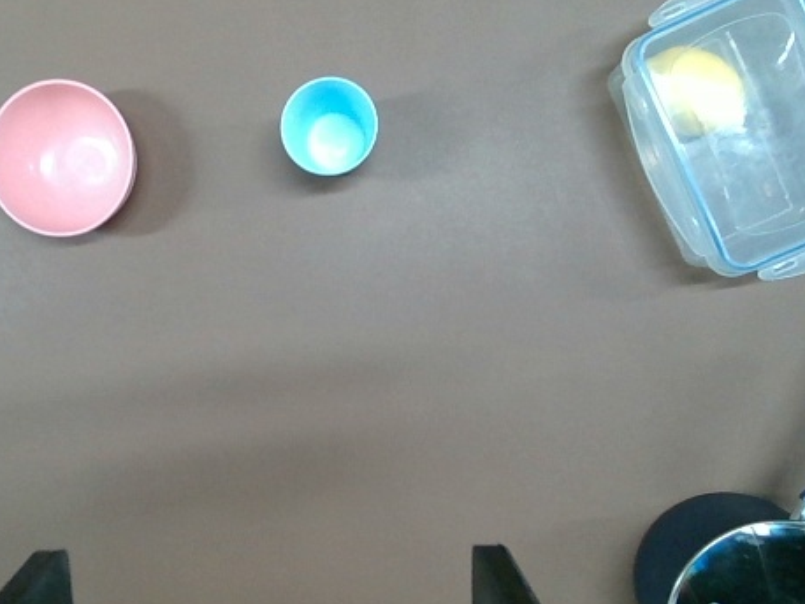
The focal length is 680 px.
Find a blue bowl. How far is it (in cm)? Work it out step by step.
Location: (327, 122)
Edge pixels: (329, 78), (329, 174)
Apparent size = 174 - 78 = 96 px
True size ≈ 8.5 cm
Distance = focal length × true size / apparent size = 680 × 8.5 / 96 = 60.2 cm
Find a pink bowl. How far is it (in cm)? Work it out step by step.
Location: (58, 155)
Edge pixels: (6, 104), (113, 211)
Apparent size = √((113 - 6)² + (211 - 104)²) = 151 px
True size ≈ 12.9 cm
Distance = focal length × true size / apparent size = 680 × 12.9 / 151 = 58.1 cm
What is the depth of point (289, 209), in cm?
62.2
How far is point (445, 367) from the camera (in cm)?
61.9
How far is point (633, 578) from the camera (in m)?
0.62
